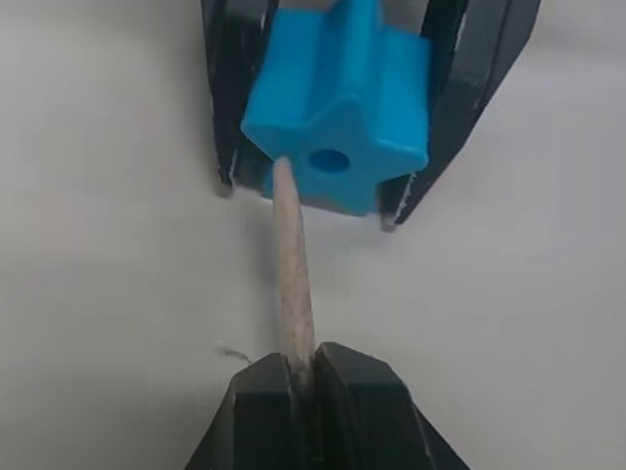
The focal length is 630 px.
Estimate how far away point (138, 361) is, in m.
0.116
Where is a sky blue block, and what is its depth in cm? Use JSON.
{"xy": [343, 100], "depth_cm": 10.1}
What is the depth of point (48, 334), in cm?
11.7
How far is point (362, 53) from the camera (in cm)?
10.5
